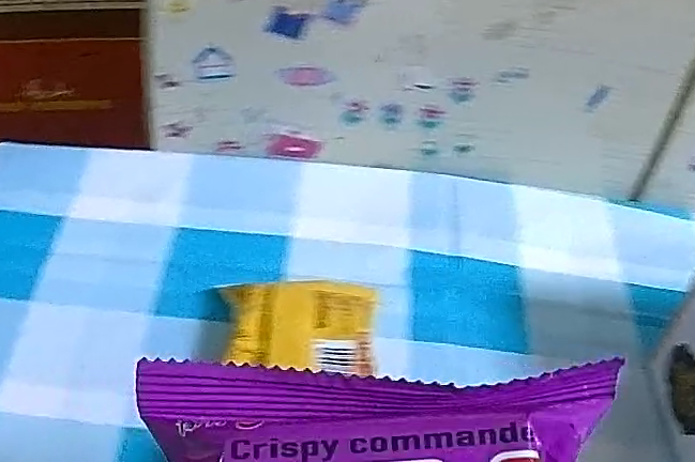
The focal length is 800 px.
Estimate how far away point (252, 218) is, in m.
0.370
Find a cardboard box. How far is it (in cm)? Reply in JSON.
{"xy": [23, 0], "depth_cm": 48.5}
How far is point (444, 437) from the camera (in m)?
0.130
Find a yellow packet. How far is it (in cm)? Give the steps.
Position in the image: (314, 324)
Edges: (235, 320), (370, 330)
Size in the image = √((370 − 235)² + (330 − 320)²) = 135 px
Real size ≈ 5.4 cm
Depth = focal length × real size / size in the image = 800 × 5.4 / 135 = 32.0 cm
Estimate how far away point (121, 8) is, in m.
0.508
